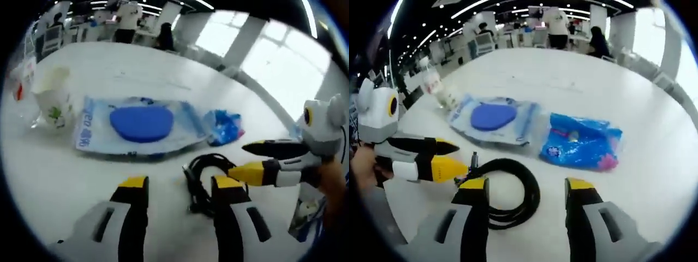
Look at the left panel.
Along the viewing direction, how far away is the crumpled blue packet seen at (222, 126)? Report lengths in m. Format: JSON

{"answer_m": 0.256}

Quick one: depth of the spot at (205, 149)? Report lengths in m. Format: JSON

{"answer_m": 0.205}

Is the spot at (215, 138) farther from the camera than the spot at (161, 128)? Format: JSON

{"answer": true}

